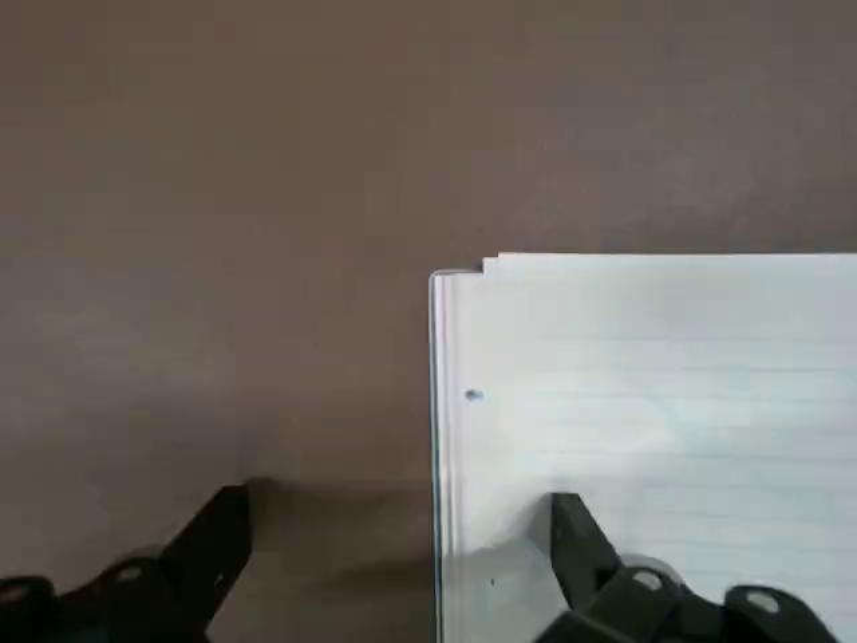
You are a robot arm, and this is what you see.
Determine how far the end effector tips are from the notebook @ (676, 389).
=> Around 8.4 cm.
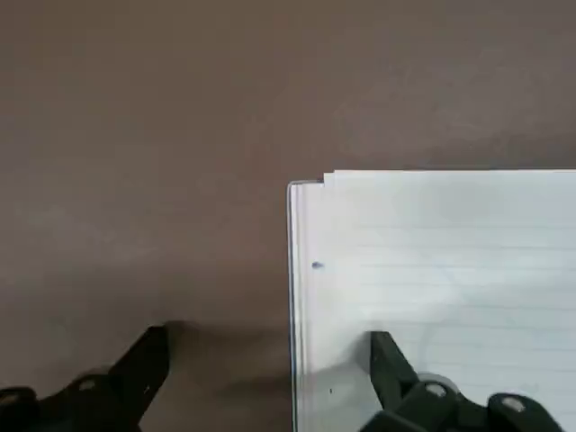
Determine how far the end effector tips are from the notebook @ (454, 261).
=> Around 8.4 cm.
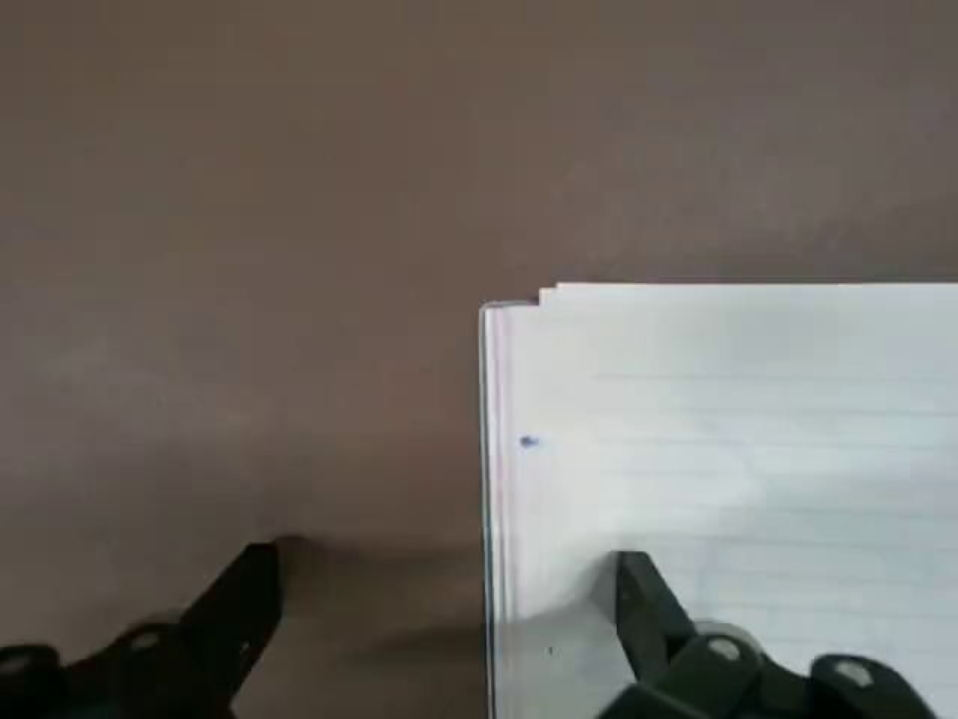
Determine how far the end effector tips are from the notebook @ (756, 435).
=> Around 8.4 cm.
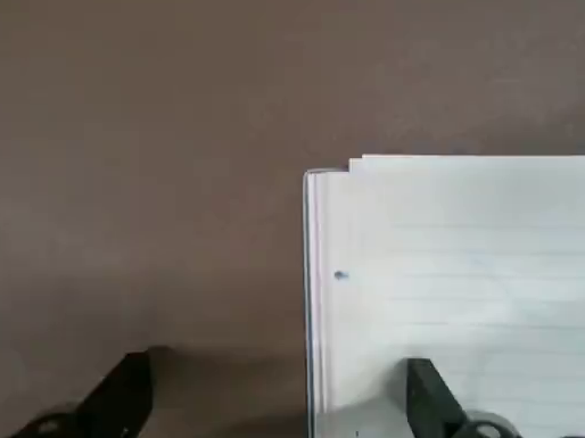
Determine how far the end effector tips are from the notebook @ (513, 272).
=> Around 8.4 cm.
